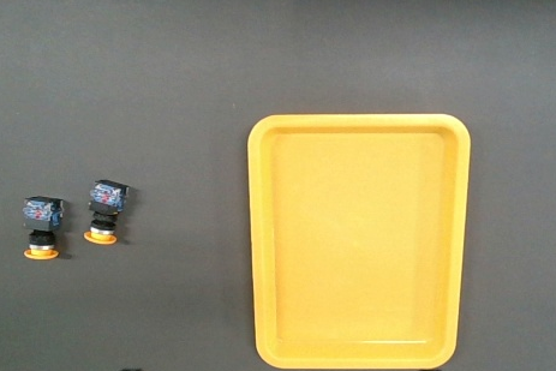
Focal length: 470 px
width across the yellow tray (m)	0.262
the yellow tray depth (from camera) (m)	0.595
